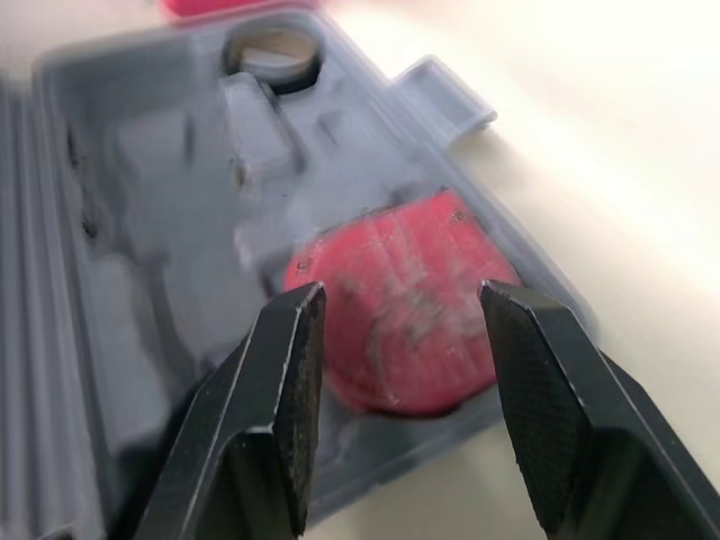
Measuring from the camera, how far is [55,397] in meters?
0.103

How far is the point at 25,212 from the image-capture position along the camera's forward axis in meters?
0.141

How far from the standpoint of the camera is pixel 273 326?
0.266ft

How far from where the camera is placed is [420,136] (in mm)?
165

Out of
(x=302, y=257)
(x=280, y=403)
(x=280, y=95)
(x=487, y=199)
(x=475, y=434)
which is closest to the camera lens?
(x=280, y=403)

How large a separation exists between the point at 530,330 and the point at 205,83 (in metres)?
0.182

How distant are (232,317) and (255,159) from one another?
2.62 inches

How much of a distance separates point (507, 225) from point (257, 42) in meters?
0.142

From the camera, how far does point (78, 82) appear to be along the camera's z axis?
0.176 metres

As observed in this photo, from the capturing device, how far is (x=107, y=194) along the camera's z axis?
14.7 cm

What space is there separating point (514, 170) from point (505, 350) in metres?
0.097

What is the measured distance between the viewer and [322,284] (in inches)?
4.38

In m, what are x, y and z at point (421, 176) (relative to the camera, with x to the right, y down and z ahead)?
(0.021, -0.034, 0.155)

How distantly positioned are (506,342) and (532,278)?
0.042 m

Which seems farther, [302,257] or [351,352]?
[302,257]

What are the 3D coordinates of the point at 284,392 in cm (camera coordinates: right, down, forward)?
(-1.1, 1.7, 6.2)

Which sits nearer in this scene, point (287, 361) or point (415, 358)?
point (287, 361)

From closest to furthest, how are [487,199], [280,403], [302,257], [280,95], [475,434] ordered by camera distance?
[280,403], [475,434], [302,257], [487,199], [280,95]

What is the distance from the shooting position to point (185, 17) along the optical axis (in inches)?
8.90

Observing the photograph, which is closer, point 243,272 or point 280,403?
point 280,403

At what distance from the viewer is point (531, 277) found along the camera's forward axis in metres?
0.128

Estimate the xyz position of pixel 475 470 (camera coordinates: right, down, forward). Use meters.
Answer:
(0.026, 0.045, 0.098)

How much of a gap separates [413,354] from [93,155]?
0.136 metres
